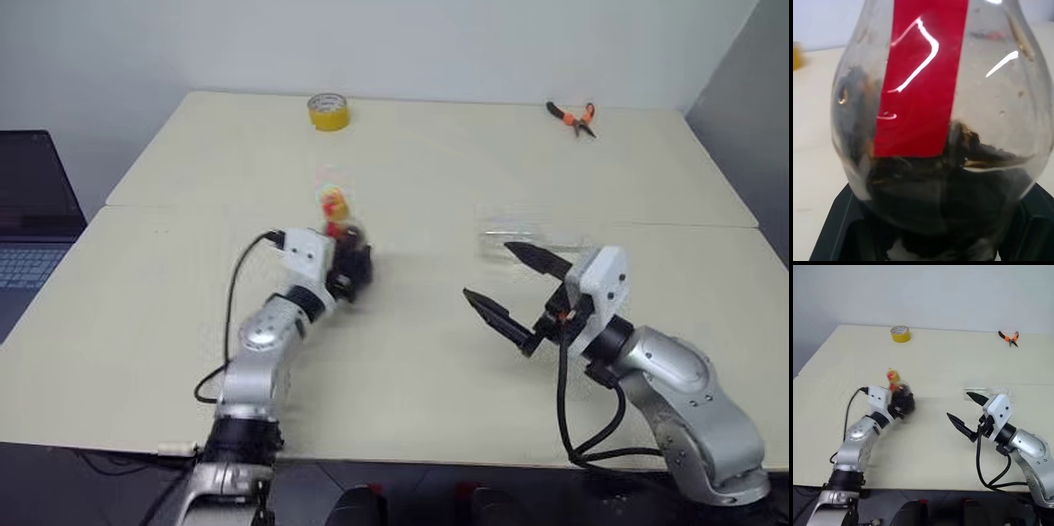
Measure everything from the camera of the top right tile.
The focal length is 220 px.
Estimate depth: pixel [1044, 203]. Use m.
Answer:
That's 0.070 meters.
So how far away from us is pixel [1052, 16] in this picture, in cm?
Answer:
Close to 82.9 centimeters.
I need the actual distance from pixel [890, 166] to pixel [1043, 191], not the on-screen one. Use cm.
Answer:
My estimate is 5.4 centimeters.
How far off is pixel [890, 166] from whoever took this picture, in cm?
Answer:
Roughly 7.5 centimeters.
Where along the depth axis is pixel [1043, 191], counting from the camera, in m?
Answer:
I'd say 0.076 meters.
